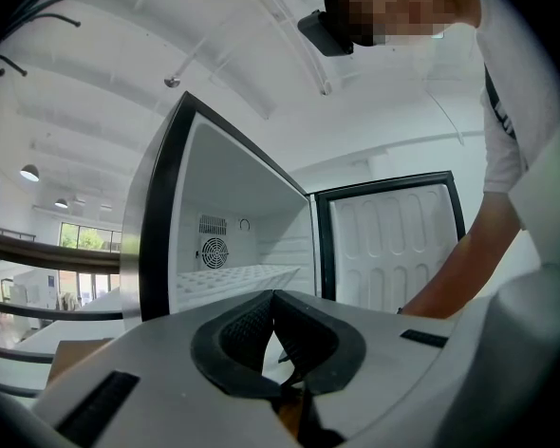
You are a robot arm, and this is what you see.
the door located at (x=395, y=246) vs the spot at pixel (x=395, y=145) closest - the door located at (x=395, y=246)
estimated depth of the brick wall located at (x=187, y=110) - not found
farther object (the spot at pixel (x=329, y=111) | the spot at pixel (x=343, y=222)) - the spot at pixel (x=329, y=111)
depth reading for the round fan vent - 0.38 m
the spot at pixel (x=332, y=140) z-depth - 1.84 m
